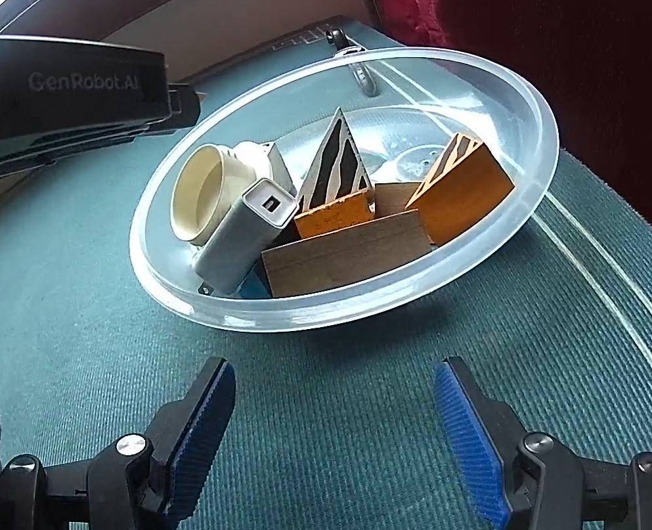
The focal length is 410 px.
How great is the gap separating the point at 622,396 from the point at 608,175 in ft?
1.40

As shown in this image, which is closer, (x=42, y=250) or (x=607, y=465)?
(x=607, y=465)

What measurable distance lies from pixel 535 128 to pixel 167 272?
0.597 ft

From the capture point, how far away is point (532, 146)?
0.16 m

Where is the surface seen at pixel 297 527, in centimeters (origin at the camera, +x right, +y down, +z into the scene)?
(-1.0, 8.5, 11.1)

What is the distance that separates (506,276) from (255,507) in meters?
0.13

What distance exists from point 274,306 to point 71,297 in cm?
19.9

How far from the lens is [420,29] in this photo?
0.34 m

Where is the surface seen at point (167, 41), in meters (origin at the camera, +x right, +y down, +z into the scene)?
(-0.224, -0.312, 0.474)

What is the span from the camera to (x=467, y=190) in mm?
150

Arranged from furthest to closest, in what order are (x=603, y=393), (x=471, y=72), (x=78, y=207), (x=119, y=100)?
(x=78, y=207), (x=471, y=72), (x=603, y=393), (x=119, y=100)

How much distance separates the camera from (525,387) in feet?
0.39

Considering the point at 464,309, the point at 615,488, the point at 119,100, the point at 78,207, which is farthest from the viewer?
the point at 78,207

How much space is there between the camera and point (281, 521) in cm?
11.4

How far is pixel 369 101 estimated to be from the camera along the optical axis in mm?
281

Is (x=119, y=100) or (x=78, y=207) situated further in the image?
(x=78, y=207)

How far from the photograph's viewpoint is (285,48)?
46.1cm

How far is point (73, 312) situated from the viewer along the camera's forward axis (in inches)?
9.03

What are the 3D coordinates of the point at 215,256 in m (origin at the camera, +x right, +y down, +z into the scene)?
(-0.045, -0.003, 0.159)

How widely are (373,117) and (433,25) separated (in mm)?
136

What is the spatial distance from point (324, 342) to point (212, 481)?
7.0 centimetres

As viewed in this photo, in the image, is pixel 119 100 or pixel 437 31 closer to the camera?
pixel 119 100

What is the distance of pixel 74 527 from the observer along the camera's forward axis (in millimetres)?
126
